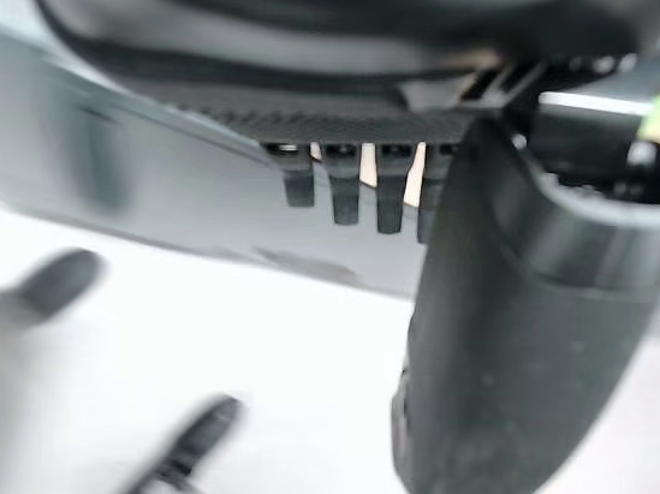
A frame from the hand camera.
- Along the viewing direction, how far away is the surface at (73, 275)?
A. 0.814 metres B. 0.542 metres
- B.
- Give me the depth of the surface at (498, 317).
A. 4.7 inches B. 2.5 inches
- B.
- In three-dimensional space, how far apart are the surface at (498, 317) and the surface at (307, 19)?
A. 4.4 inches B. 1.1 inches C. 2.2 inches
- C.
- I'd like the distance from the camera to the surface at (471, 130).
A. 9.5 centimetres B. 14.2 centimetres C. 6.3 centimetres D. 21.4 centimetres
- C.
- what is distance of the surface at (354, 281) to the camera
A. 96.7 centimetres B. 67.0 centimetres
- B.
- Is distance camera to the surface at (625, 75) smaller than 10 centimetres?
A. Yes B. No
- A.
